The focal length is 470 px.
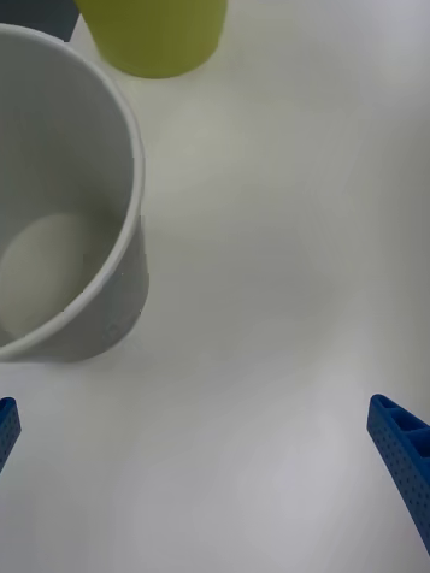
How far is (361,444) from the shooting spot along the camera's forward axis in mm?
440

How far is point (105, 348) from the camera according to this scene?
1.452 feet

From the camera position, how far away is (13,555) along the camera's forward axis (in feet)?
1.362

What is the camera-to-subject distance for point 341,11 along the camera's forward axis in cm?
56.6

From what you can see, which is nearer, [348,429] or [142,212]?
[348,429]

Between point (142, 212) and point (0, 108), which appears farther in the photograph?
point (142, 212)

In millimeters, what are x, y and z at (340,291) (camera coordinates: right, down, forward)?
(125, 5, 478)

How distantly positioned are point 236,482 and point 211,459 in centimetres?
3.0

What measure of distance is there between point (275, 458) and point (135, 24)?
431 mm

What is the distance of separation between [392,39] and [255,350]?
15.86 inches

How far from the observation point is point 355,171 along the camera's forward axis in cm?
51.2

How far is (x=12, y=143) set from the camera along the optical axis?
0.367 meters

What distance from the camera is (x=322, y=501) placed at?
42.8cm

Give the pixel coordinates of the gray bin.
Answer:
(118, 308)

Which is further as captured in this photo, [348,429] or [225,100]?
[225,100]

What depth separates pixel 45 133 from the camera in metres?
0.357

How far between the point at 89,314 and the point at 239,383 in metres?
0.225

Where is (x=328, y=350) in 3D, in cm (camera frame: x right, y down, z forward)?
(10.9, 6.2, 46.3)
